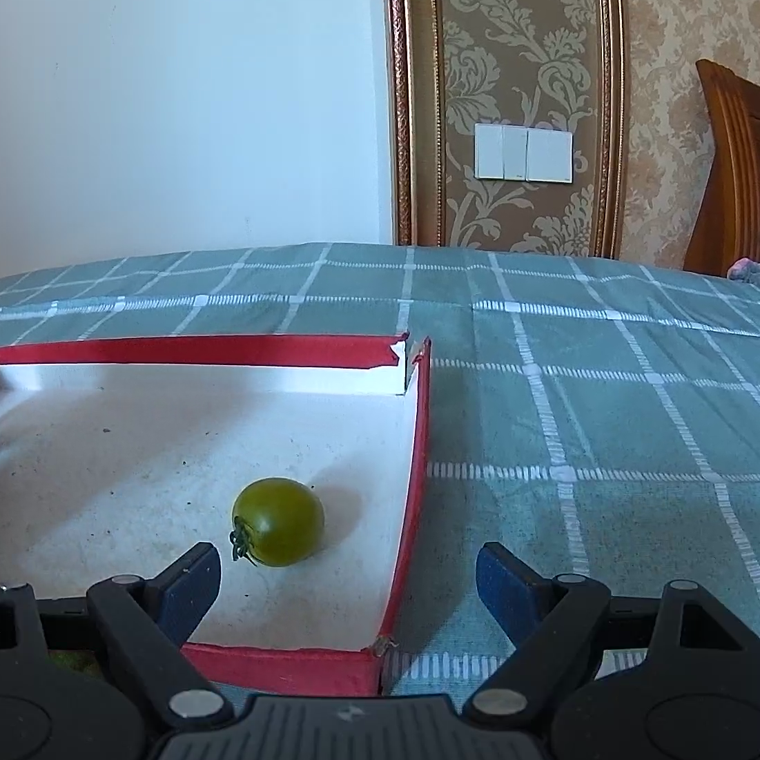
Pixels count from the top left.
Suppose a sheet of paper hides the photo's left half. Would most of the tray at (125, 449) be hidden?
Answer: yes
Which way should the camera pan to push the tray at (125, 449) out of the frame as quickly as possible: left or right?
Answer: right
